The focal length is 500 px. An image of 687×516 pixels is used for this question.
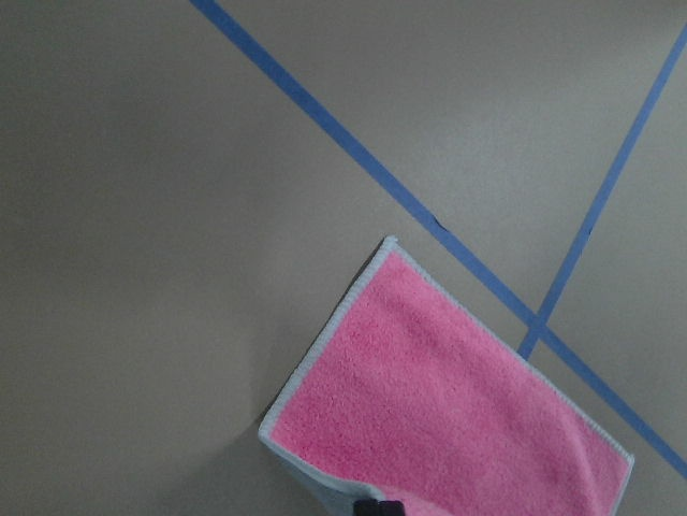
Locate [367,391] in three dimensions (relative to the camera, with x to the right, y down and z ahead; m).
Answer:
(0.013, 0.073, 0.275)

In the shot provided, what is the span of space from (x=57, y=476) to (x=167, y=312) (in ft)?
0.273

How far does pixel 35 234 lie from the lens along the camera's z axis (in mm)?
219

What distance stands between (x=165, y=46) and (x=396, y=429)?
23.5cm

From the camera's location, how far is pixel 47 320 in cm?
21.8

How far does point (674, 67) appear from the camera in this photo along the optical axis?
40.8 cm

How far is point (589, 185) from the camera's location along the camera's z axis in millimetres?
357

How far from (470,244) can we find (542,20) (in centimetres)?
17.5

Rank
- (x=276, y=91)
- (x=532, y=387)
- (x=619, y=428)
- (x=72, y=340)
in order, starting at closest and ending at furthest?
(x=72, y=340)
(x=276, y=91)
(x=532, y=387)
(x=619, y=428)

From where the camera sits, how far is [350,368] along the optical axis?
0.272 m

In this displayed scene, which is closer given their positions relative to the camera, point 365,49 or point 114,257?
point 114,257

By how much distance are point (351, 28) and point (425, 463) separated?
0.834 feet

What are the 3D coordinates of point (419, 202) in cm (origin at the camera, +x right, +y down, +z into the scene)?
(4.5, -3.5, 29.9)

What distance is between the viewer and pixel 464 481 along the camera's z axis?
0.294 metres

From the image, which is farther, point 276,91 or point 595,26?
point 595,26

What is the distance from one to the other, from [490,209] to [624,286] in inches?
5.10

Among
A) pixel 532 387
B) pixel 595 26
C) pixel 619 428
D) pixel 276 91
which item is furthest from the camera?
pixel 595 26

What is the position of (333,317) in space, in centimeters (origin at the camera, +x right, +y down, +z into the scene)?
(-0.6, 3.1, 27.2)

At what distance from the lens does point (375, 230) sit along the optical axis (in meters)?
0.286

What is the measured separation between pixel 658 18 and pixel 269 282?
0.390 metres

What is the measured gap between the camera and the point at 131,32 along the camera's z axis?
0.242 m

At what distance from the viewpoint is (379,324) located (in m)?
0.283

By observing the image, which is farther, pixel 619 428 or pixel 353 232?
pixel 619 428
